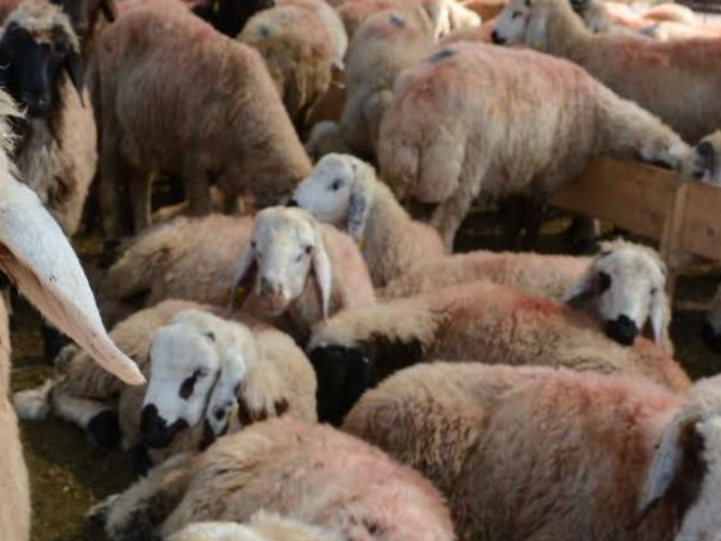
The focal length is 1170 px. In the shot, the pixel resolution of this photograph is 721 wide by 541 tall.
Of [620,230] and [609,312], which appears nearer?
[609,312]

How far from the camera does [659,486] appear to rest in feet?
13.6

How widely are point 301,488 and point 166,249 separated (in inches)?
108

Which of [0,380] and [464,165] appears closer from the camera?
[0,380]

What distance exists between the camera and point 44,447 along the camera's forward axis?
5382 millimetres

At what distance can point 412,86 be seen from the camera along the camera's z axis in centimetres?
806

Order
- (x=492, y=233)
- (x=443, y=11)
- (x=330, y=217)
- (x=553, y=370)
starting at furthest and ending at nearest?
(x=443, y=11) → (x=492, y=233) → (x=330, y=217) → (x=553, y=370)

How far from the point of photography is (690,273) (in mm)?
8933

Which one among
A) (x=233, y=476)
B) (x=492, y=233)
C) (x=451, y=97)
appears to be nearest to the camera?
(x=233, y=476)

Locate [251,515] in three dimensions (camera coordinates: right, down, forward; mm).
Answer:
(-366, 816, 3845)

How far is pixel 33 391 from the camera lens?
224 inches

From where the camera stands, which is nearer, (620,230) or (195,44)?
(195,44)

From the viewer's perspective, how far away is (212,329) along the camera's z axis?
186 inches

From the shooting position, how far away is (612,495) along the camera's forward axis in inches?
172

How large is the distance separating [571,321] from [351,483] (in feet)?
6.72

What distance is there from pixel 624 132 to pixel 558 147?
50 centimetres

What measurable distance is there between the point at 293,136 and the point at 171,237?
201 centimetres

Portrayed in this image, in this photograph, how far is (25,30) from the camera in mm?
7082

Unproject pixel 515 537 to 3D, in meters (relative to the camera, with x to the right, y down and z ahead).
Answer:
(0.60, 1.04, 4.50)

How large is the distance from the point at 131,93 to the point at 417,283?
9.42 ft

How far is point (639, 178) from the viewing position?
318 inches

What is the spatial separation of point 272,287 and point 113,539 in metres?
1.45

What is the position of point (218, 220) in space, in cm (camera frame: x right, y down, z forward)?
(-80, -27, 659)
